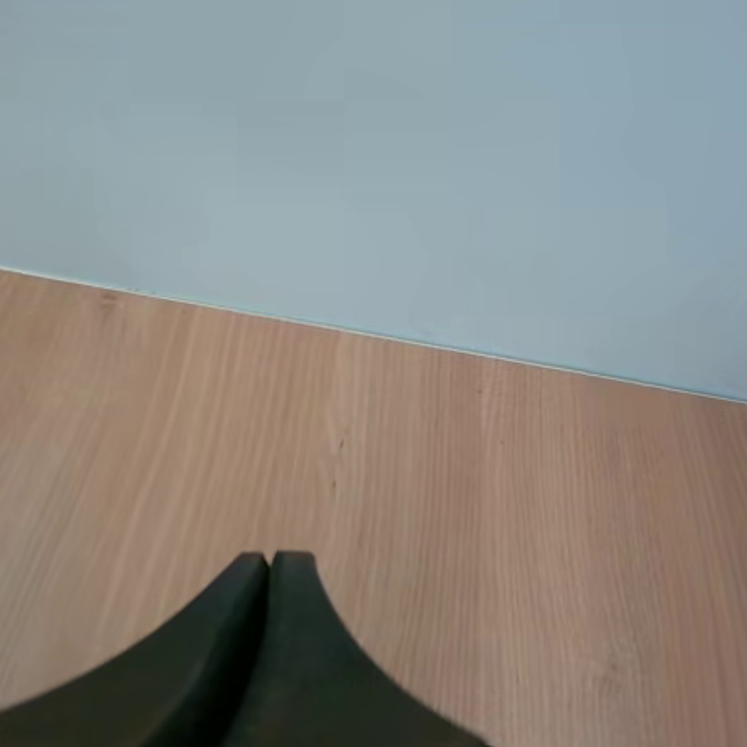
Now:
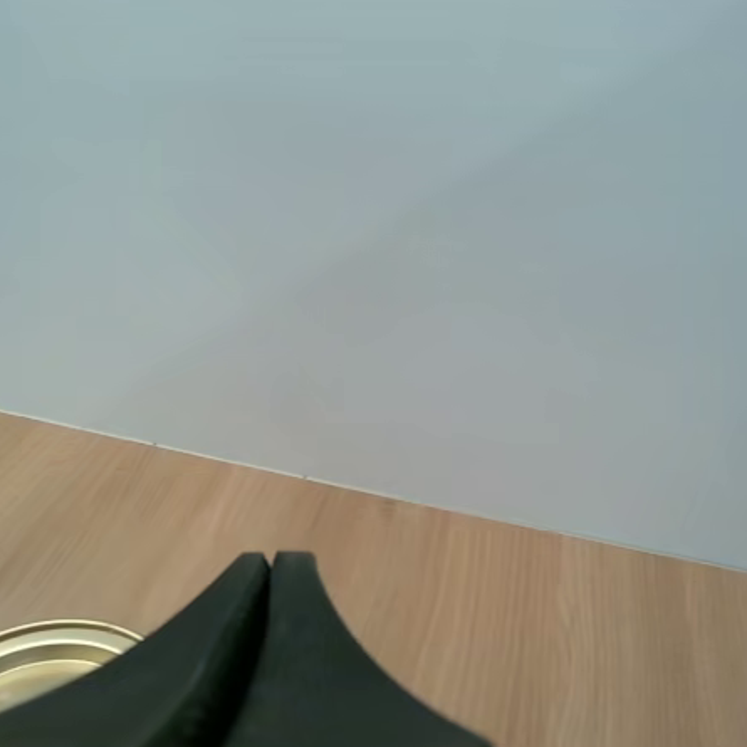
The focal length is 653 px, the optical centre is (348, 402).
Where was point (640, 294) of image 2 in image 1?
out of view
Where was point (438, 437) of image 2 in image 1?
[157, 199]
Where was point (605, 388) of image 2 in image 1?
[382, 116]
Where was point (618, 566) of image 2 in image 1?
[406, 369]
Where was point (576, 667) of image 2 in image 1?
[340, 503]
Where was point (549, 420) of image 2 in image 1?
[308, 170]
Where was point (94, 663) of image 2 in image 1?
out of view
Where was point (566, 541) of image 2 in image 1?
[344, 340]
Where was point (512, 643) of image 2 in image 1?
[261, 480]
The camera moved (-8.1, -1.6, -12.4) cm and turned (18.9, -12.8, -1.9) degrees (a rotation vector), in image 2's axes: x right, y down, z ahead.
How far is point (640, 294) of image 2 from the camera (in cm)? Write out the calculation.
In image 1: out of view, so can't triangulate
Estimated depth ≈ 35.4 cm
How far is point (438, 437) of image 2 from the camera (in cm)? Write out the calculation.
In image 1: (157, 199)
Lens distortion: small
Corrected for the turn = (157, 199) rotated by (-18.9, 12.8, 1.9) degrees = (317, 421)
Shift in x = 317 − 438 = -121 px
Pixels from centre = 317 − 348 = -31 px
Depth = (focal length × move right − pixels from centre × move ahead) ÷ shift = (653 × (-8.1) − (-31) × (-12.4)) ÷ (-121) = (-5289.3 − 384.4) ÷ (-121) = -5673.7 ÷ (-121) = 46.9 cm
